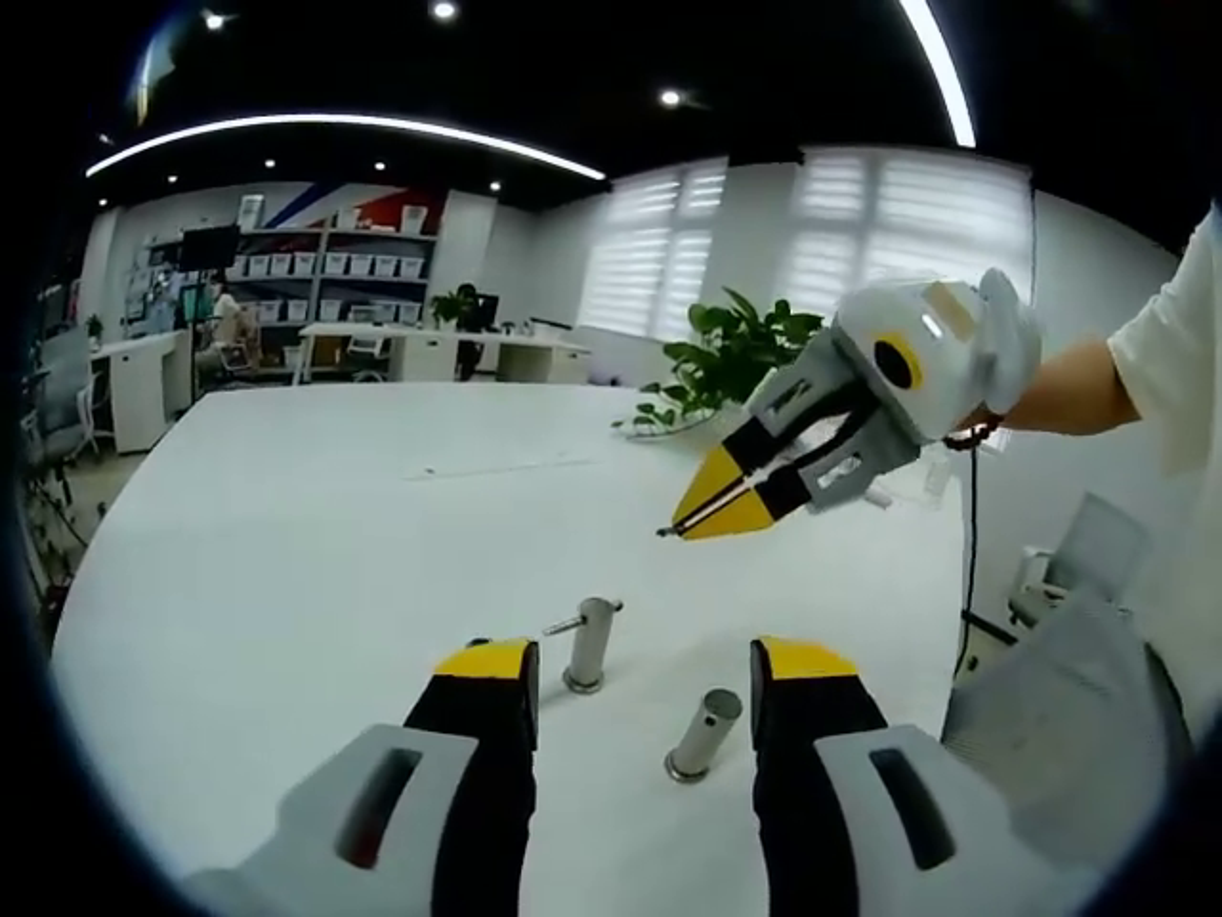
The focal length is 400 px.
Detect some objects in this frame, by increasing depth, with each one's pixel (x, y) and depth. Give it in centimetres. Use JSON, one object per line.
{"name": "metal cylinder", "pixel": [718, 709], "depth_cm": 15.4}
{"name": "metal cylinder", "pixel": [583, 675], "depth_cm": 21.9}
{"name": "green potted plant", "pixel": [736, 346], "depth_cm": 83.3}
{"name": "white desk", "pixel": [415, 354], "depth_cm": 247.6}
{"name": "white storage bin", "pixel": [335, 262], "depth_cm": 325.8}
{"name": "white storage bin", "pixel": [359, 264], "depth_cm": 348.1}
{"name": "white window blind", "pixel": [648, 258], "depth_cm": 349.2}

